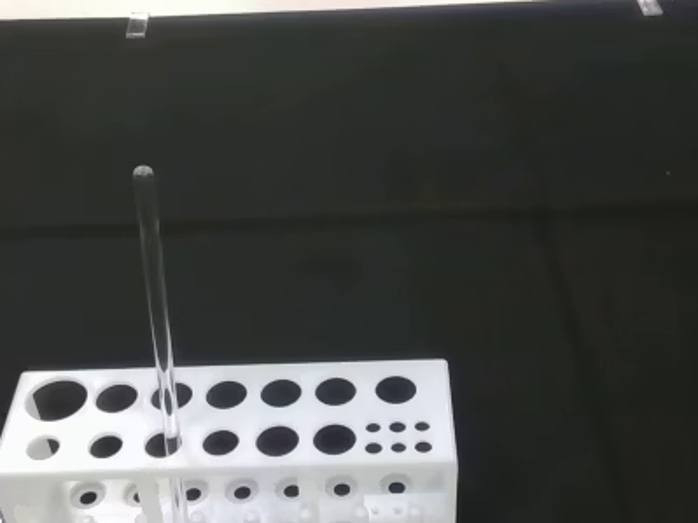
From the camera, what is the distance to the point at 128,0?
239.3 cm

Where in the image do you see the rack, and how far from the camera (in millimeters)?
(233, 492), 555 millimeters

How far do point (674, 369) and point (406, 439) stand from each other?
0.24m

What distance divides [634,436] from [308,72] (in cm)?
48.8

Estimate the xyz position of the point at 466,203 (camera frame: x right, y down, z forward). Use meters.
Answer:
(0.091, -0.045, 0.823)

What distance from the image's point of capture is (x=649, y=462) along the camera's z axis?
24.61 inches

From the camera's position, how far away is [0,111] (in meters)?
0.94

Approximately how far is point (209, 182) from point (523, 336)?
293 mm

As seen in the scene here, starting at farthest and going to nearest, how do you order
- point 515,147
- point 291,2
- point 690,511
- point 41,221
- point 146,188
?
point 291,2 > point 515,147 > point 41,221 > point 690,511 > point 146,188

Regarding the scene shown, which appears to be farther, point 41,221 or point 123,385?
point 41,221

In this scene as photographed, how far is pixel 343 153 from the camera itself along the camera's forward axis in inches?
34.70

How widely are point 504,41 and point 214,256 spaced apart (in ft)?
1.31

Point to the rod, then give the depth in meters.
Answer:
[158,326], 0.496 meters

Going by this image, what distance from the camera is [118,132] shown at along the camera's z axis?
0.91 m

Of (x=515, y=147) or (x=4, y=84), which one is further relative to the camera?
(x=4, y=84)

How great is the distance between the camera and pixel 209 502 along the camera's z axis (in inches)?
21.61

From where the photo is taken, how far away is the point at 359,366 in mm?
567

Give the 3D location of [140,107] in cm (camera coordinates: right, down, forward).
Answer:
(-18.2, -13.5, 94.1)

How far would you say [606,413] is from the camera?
65.4 cm
